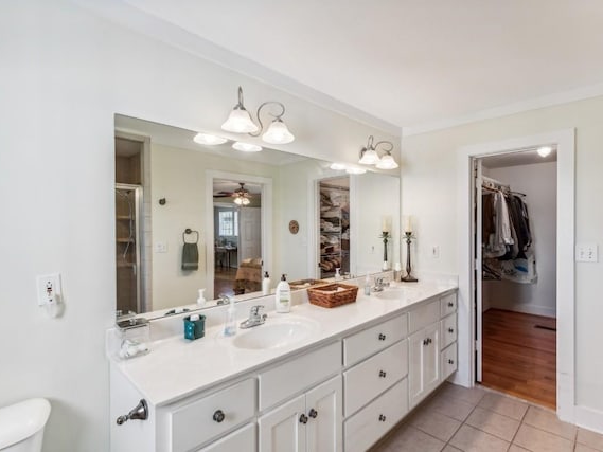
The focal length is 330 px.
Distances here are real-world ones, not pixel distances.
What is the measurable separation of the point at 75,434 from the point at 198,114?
1.44 meters

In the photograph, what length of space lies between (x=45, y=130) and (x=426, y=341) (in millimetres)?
2395

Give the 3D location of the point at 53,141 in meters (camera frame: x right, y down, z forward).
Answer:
(-0.92, -0.31, 1.26)

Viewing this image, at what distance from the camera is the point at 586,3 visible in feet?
4.30

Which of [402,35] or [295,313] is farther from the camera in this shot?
[295,313]

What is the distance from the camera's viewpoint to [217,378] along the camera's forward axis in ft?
3.73

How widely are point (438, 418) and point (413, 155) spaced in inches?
82.6

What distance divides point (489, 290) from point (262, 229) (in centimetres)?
425

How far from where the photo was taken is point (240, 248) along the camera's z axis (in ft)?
6.37

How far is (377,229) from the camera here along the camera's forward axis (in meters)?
2.86

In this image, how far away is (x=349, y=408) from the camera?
5.45 feet

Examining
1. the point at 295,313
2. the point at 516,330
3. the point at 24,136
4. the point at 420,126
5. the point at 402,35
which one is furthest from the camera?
the point at 516,330

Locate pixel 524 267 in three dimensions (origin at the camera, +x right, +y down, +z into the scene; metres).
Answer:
(3.06, 0.57, 4.39)

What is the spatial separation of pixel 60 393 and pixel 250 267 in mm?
1002

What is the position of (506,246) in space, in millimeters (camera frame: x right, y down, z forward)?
(2517, 248, 3946)

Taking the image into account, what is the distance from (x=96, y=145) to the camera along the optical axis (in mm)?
1352

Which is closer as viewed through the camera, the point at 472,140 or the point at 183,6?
the point at 183,6

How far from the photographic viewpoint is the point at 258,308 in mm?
1767

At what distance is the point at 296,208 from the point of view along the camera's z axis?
7.37 ft

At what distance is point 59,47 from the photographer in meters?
1.27

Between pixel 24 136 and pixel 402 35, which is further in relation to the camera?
pixel 402 35

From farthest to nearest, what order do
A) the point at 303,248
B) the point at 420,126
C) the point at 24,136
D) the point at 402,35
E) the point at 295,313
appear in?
the point at 420,126, the point at 303,248, the point at 295,313, the point at 402,35, the point at 24,136

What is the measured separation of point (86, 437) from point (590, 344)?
2.85 m
